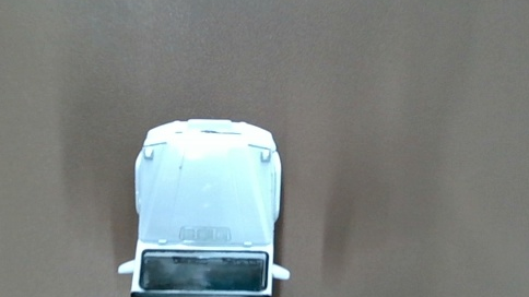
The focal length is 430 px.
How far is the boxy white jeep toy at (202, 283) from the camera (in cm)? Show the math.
True size ≈ 4.3 cm
Edges: (132, 283), (272, 283)
Size in the image = 272 − 132 = 140 px
Distance = focal length × true size ÷ size in the image = 430 × 4.3 ÷ 140 = 13.2 cm
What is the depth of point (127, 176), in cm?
17.0
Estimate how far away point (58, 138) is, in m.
0.17
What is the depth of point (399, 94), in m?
0.17
